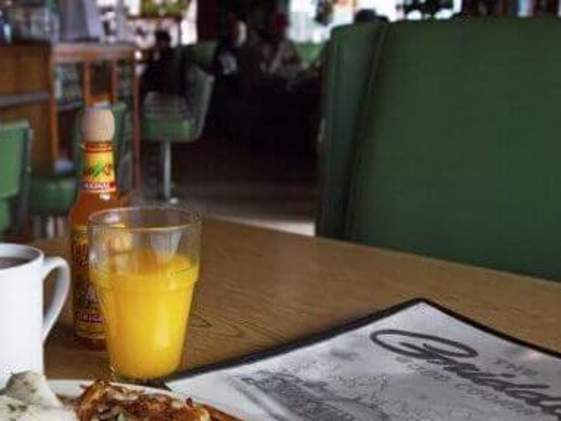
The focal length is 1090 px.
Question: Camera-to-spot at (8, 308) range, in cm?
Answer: 73.0 centimeters

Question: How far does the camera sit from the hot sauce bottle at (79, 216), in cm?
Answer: 88.0 centimeters

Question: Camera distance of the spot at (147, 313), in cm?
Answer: 77.4 centimeters

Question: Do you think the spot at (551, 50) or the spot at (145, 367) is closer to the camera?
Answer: the spot at (145, 367)

